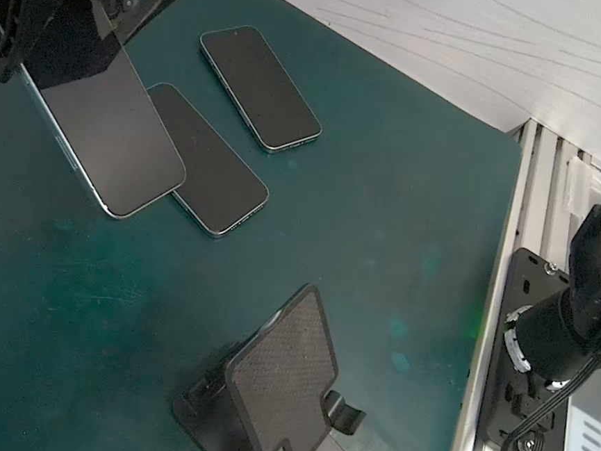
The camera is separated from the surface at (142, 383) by 11.8 inches.
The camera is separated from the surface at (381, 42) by 24.6 inches.
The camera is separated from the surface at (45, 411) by 10.7 inches.
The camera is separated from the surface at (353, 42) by 22.7 inches.
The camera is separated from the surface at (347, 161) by 18.6 inches.
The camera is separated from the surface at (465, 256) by 18.1 inches.
